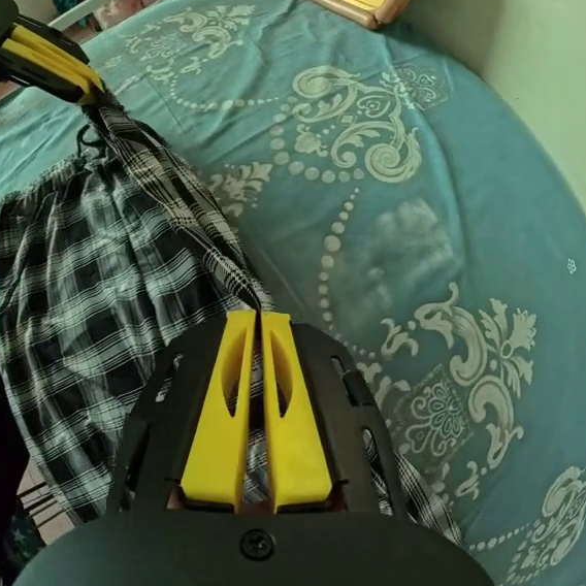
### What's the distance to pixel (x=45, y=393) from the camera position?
Approximately 18.7 cm.

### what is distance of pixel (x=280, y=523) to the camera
Approximately 4.4 cm.

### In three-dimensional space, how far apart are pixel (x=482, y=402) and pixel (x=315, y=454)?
Approximately 23.1 cm.

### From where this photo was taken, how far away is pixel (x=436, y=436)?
Approximately 21.2 cm.

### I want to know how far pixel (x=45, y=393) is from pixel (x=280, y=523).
Approximately 26.4 cm.

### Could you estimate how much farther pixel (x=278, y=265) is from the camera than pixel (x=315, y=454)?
Approximately 16.7 cm.

